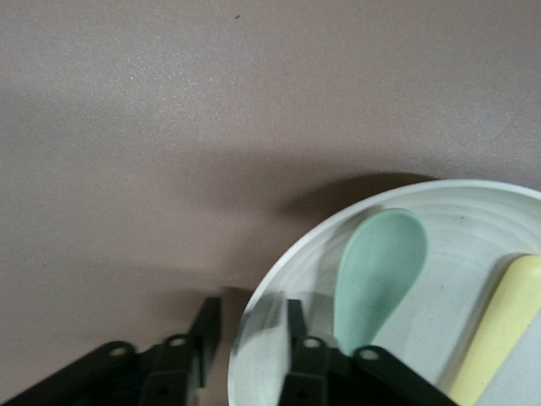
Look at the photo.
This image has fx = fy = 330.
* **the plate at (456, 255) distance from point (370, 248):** 1.9 in.
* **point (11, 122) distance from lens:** 5.8 in.
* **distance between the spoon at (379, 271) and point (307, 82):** 3.7 in.
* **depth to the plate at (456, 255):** 6.4 in.
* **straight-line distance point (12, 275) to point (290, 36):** 7.0 in.
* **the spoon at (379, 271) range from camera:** 6.2 in.
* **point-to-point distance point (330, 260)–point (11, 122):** 6.4 in.
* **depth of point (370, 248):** 6.0 in.
